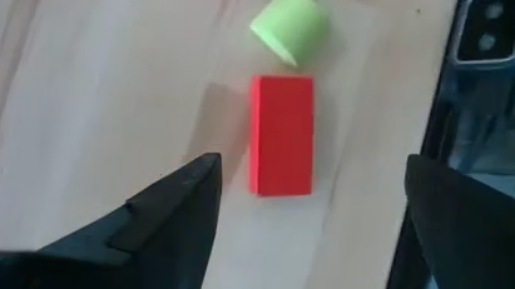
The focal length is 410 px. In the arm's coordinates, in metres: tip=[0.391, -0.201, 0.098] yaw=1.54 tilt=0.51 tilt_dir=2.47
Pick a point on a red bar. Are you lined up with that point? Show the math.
Red bar: at (282, 135)
Going straight down, the gripper lands at: (241, 150)
Offset right in the picture ~ 0.017 m
Offset up in the picture ~ 0.009 m
Picture right, in the arm's axes = (cos(yaw), sin(yaw)) = (cos(1.54), sin(1.54)) = (0.031, 1.000)
Picture up, in the arm's axes = (-sin(yaw), cos(yaw)) = (-1.000, 0.031)
Move = offset right * picture right + offset up * picture up = 0.017 * (0.031, 1.000) + 0.009 * (-1.000, 0.031) = (-0.008, 0.017) m
Target = tip + move = (0.391, -0.201) + (-0.008, 0.017) = (0.383, -0.184) m
Length of the move = sqrt((-0.008)**2 + 0.017**2) = 0.019 m
Lined up (within 0.02 m)? 0.019 < 0.02, so yes
